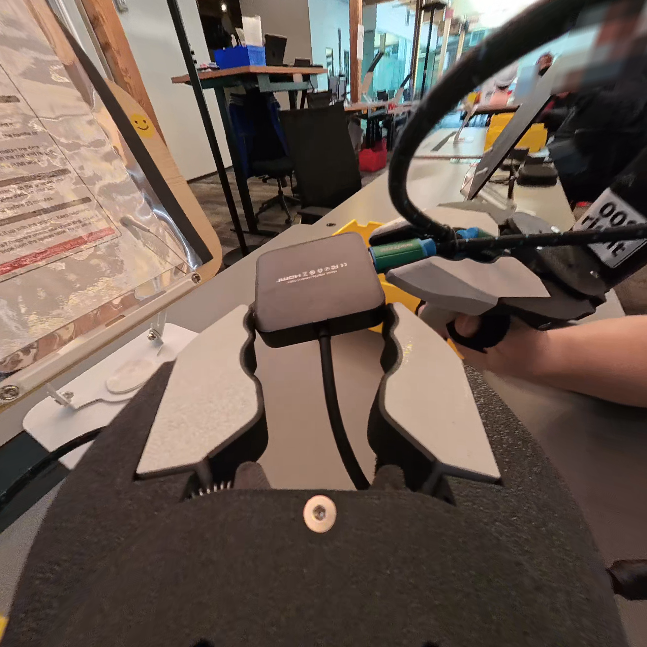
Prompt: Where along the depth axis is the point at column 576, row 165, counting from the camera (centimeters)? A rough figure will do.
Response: 153cm.

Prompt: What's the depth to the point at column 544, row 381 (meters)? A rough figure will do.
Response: 0.25m.

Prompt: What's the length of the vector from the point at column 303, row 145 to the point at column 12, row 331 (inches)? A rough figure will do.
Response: 55in.

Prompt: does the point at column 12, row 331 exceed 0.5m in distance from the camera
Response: Nope.

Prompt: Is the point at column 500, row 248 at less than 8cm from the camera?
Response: Nope.

